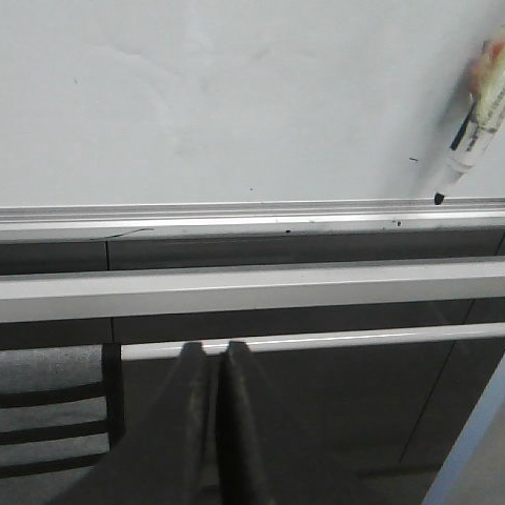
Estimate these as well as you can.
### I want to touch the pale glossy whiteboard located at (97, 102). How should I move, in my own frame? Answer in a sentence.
Move the gripper 5.1 cm left, 4.4 cm up and 14.1 cm forward.

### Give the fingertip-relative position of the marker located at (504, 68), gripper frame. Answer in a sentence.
Move the gripper 12.8 cm right, 5.8 cm up and 13.9 cm forward.

